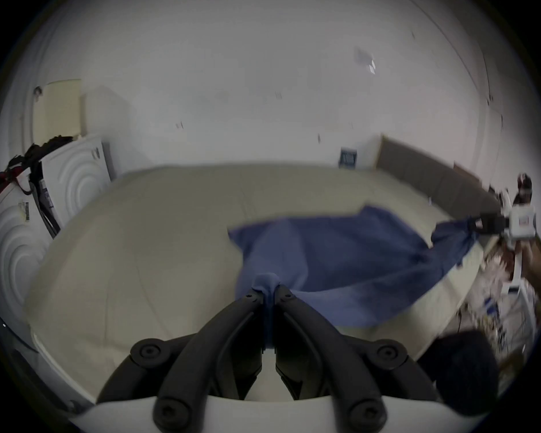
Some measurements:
Of point (189, 293) and point (260, 234), is the latter farther from the camera? Return a boolean.
=> true
Of point (304, 88) and point (131, 262), is the latter farther from the camera? Return a boolean.
=> false
Of point (192, 193) and point (275, 139), is the latter farther from the camera? Return a boolean.
=> true
how far between point (304, 88) and point (131, 262)
Use millimetres. Roughly is fine.
=> 1255 mm
